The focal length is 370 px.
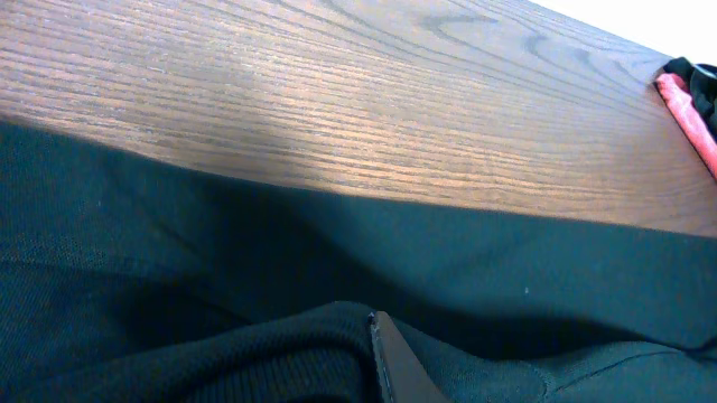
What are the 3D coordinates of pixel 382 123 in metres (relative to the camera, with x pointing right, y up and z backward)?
(0.015, 0.055, -0.254)

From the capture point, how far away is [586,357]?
228 millimetres

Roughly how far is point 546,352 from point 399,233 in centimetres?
12.0

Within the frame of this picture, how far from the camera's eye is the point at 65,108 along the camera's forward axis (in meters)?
0.173

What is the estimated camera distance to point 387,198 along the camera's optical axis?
227 mm

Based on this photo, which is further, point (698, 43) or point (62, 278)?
point (698, 43)

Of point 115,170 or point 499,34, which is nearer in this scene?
point 115,170

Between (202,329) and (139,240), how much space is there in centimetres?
4.7

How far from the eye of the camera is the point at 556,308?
241 millimetres

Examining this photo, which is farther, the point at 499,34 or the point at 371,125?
the point at 499,34

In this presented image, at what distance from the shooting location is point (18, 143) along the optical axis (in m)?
0.155

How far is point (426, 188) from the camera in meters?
0.245

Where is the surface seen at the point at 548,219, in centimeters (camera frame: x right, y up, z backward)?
(14.5, -1.4, -28.0)

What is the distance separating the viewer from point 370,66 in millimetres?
274

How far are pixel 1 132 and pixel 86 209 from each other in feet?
0.162

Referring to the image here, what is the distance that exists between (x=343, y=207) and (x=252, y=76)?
0.334 feet

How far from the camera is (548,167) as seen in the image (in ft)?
1.022
